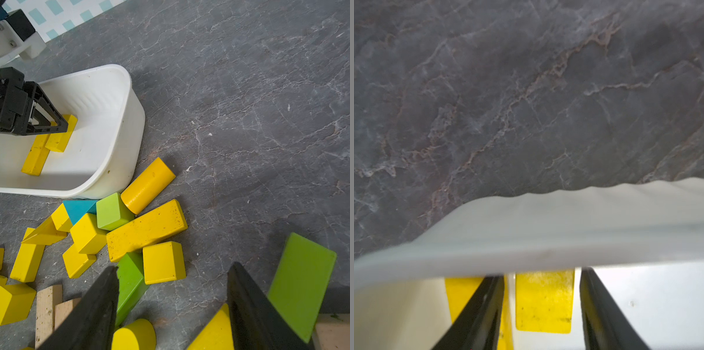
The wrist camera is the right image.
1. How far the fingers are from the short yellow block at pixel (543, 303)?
around 2.2 centimeters
